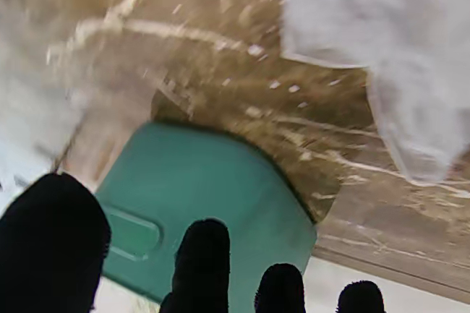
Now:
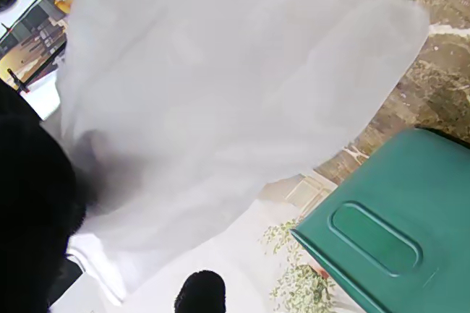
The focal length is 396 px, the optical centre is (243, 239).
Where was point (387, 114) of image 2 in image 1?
[127, 117]
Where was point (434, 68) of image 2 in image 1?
[115, 63]
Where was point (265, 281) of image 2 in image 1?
out of view
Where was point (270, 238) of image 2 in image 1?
hidden
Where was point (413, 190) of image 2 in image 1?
[148, 177]
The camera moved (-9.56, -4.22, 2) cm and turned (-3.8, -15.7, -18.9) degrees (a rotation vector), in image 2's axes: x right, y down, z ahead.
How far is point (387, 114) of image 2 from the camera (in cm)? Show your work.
Match in image 1: (127, 117)
Lens distortion: small
Corrected for the turn = (127, 117) rotated by (3.8, 15.7, 18.9) degrees = (285, 78)
Disparity in x = 285 - 387 = -102 px
Pixels from centre = 285 - 243 = 42 px
Depth = (focal length * move right - pixels from centre * move ahead) / disparity = (396 * (-9.56) - 42 * 2) / (-102) = (-3785.76 - 84) / (-102) = -3869.76 / (-102) = 37.9 cm
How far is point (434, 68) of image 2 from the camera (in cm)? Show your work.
Match in image 1: (115, 63)
Lens distortion: small
Corrected for the turn = (115, 63) rotated by (3.8, 15.7, 18.9) degrees = (291, 22)
Disparity in x = 291 - 434 = -143 px
Pixels from centre = 291 - 243 = 48 px
Depth = (focal length * move right - pixels from centre * move ahead) / disparity = (396 * (-9.56) - 48 * 2) / (-143) = (-3785.76 - 96) / (-143) = -3881.76 / (-143) = 27.1 cm
